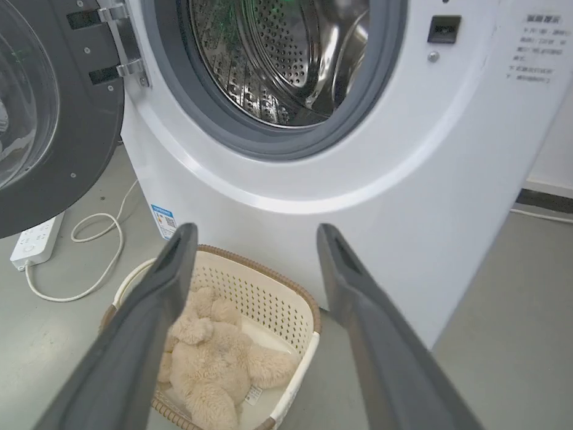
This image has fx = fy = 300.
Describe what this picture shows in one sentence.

A gripper's two fingers reach toward a basket with a fluffy beige plush toy on a grey floor, in front of an open white front-loading washing machine.

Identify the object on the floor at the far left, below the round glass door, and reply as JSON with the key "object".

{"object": "white power strip"}

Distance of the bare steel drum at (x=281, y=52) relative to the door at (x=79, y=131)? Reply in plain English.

distance from the door at (x=79, y=131) to the bare steel drum at (x=281, y=52) is roughly 49.7 centimeters

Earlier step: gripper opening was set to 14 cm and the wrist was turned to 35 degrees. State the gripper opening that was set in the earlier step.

14 cm

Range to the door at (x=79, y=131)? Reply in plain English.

Measured from the camera, the door at (x=79, y=131) is 42.1 centimeters away.

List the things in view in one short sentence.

In view are a washing machine with its door open, a basket holding a plush toy, a white power strip with a cord, and two gripper fingers.

